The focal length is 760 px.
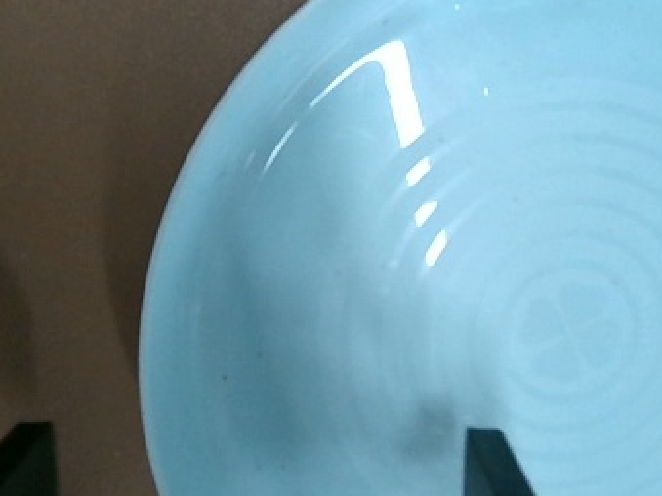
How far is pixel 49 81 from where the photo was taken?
15.0 centimetres

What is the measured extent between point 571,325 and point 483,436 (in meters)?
0.039

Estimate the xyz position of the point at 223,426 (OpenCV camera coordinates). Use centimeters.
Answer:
(-2.3, 3.7, 16.3)

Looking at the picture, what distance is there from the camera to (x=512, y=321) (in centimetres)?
17.0

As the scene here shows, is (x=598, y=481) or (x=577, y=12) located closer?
(x=577, y=12)

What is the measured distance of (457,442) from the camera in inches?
6.85

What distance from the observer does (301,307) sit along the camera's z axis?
0.534 ft

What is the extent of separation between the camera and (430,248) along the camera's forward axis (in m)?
0.164

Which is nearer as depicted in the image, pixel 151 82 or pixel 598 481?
pixel 151 82

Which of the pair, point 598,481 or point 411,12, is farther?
point 598,481

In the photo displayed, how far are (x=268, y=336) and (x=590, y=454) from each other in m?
0.079

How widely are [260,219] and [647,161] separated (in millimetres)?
86

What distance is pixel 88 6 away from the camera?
0.486 ft

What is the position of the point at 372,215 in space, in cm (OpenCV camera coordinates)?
(0.9, -0.7, 16.0)

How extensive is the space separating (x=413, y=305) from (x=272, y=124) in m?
0.049

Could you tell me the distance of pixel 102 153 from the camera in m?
0.155

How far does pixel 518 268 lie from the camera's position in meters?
0.168

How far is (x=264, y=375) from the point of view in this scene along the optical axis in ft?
0.541

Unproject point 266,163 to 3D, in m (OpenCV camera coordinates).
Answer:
(-0.013, -0.018, 0.155)

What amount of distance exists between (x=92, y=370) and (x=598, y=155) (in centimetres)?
11.9

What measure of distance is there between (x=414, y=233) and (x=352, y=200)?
0.61 inches
